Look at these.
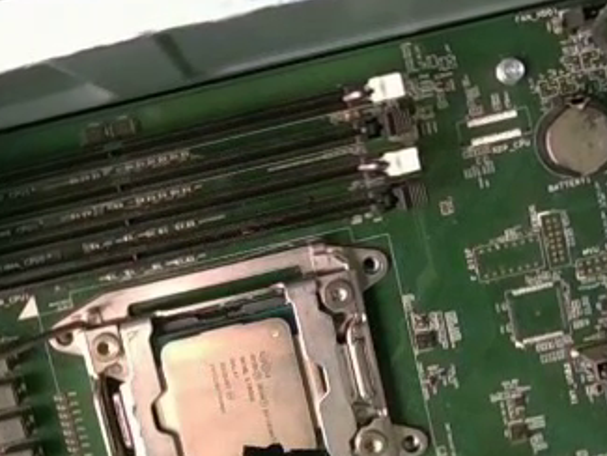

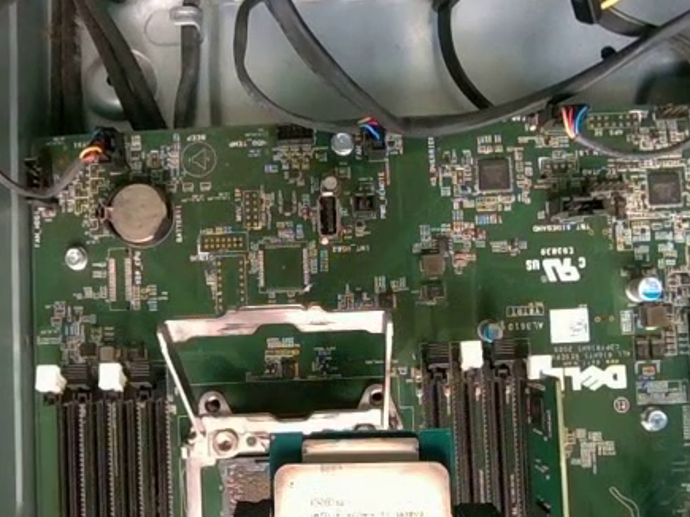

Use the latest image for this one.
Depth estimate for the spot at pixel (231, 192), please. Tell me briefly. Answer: It's 219 mm away.
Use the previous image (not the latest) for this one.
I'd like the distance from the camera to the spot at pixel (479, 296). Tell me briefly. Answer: Maybe 226 mm.
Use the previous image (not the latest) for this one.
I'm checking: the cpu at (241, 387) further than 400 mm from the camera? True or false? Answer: False.
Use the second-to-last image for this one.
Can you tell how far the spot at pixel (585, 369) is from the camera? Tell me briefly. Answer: Estimated at 230 mm.
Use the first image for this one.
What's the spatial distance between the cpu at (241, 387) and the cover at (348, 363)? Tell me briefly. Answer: 32 mm or so.
